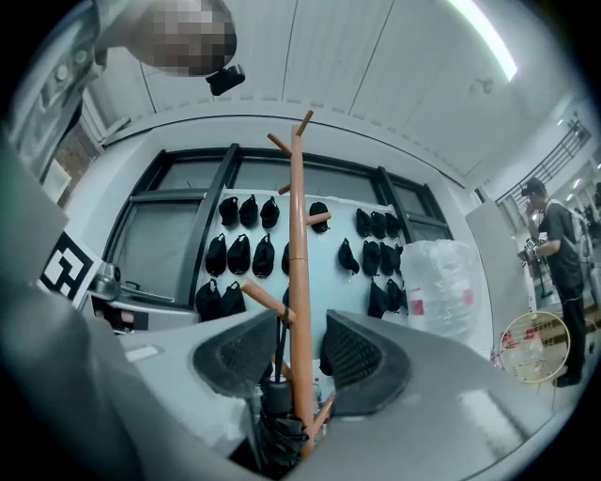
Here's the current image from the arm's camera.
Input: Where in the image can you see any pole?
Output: (299, 283)
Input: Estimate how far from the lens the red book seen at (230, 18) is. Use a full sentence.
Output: I can't answer that: there isn't a red book in the photo.
